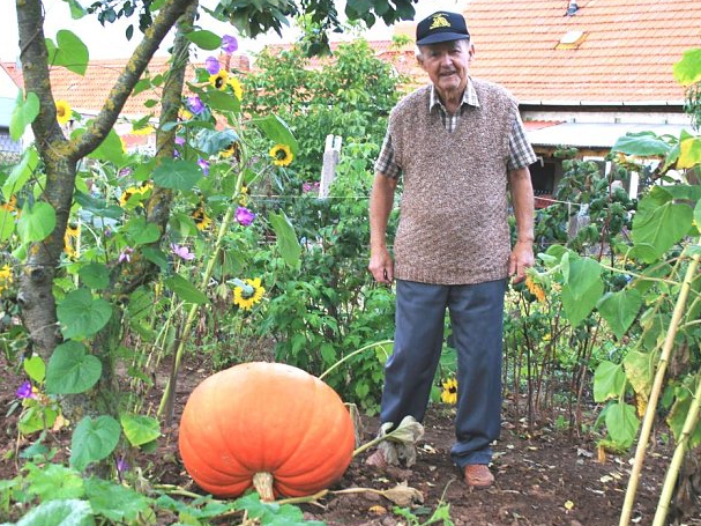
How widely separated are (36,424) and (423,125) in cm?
161

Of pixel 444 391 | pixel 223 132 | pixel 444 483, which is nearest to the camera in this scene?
pixel 223 132

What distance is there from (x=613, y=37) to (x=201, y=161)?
12805 mm

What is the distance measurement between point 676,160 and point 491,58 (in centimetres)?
1357

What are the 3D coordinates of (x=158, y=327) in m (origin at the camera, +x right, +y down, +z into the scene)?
(-0.79, 0.27, 3.77)

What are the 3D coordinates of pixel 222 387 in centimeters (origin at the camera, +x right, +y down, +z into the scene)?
(-39, 38, 275)

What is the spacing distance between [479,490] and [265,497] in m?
0.74

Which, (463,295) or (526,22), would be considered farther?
(526,22)

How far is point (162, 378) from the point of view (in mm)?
4202

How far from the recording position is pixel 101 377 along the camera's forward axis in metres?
2.14

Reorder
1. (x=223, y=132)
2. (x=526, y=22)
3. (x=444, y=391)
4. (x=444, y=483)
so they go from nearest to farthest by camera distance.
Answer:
(x=223, y=132) < (x=444, y=483) < (x=444, y=391) < (x=526, y=22)

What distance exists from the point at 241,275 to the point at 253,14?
2257mm

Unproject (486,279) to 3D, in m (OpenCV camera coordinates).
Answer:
(0.47, 0.06, 3.12)

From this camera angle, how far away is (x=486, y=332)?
3141mm

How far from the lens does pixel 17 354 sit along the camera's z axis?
2542 millimetres

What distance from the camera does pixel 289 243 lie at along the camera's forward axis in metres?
2.53

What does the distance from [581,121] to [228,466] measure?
11402 mm

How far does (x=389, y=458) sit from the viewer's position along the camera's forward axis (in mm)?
3088

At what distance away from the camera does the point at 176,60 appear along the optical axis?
2201 millimetres

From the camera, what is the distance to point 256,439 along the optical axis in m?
2.66

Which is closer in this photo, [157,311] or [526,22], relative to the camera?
[157,311]

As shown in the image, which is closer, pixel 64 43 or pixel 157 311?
pixel 64 43

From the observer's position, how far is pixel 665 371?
2022 millimetres
